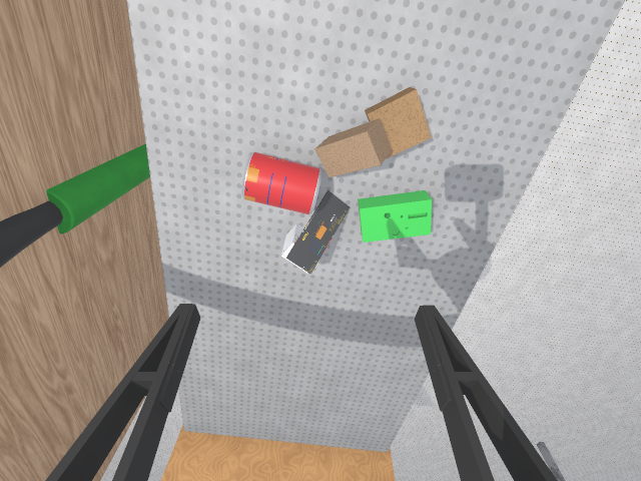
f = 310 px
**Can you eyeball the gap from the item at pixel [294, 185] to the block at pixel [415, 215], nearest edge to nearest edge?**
0.073 metres

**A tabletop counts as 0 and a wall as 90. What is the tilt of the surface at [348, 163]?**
32 degrees

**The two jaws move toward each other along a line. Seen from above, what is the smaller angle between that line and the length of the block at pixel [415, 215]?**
10 degrees

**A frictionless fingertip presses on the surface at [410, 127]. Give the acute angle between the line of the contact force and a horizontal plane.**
90 degrees

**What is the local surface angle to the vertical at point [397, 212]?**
88 degrees

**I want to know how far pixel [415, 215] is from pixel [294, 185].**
0.206 metres

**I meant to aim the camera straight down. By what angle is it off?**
31 degrees

